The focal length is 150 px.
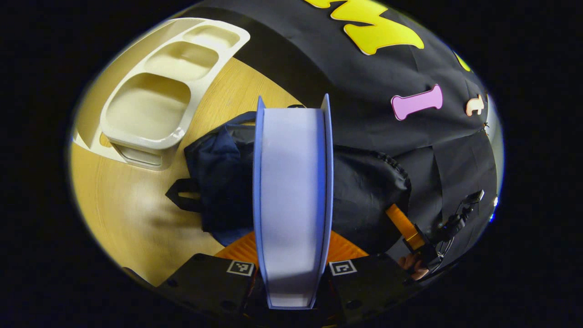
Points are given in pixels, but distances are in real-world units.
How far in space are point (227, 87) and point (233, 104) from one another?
2.31 inches

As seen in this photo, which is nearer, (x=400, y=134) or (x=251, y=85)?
(x=251, y=85)

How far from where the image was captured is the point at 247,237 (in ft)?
0.356

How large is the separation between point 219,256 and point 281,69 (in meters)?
0.515

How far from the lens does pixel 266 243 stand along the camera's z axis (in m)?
0.079

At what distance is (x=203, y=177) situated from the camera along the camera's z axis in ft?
0.629

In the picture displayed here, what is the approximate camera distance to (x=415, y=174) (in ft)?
2.023

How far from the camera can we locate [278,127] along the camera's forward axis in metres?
0.090

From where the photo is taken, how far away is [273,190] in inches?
3.30

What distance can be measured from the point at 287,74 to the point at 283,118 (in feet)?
1.394

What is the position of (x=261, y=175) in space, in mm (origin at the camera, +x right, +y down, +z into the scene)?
(-18, 6, 85)

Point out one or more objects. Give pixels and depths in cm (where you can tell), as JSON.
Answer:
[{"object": "schoolbag", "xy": [365, 191]}, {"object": "book", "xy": [293, 200], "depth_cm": 8.3}]

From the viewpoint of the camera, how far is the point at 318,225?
0.081 metres

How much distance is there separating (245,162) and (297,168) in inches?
6.62

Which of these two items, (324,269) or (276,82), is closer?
(324,269)

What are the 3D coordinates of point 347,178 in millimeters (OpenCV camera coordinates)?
(96, 24, 230)

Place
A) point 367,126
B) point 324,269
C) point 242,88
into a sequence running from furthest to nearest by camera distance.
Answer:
point 367,126 → point 242,88 → point 324,269

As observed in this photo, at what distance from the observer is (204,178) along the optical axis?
19.3 centimetres
